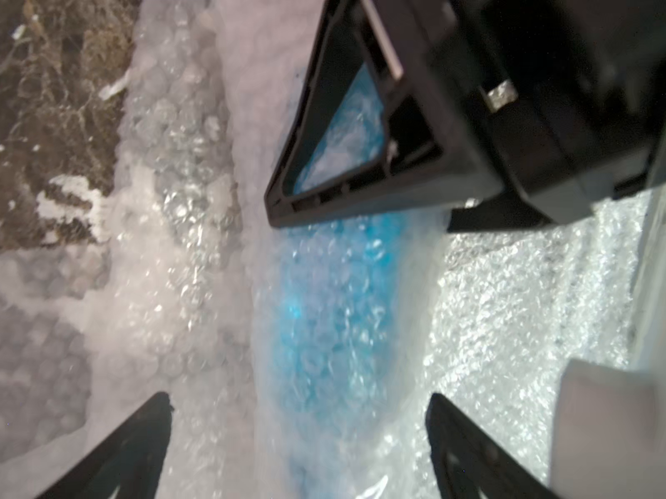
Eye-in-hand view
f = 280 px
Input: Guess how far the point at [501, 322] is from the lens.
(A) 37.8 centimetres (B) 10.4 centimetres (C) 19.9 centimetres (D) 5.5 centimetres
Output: C
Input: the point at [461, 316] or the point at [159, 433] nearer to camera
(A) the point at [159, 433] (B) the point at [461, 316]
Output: A
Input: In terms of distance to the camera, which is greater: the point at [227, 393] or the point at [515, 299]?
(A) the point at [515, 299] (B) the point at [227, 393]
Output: A
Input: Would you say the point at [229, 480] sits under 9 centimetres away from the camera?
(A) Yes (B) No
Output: B
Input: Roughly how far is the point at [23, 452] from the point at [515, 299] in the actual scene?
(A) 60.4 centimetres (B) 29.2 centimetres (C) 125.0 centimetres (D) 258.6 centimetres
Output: B
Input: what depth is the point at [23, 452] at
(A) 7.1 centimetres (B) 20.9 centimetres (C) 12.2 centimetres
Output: C
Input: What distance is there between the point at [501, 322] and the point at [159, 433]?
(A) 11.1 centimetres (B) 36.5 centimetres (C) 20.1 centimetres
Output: C
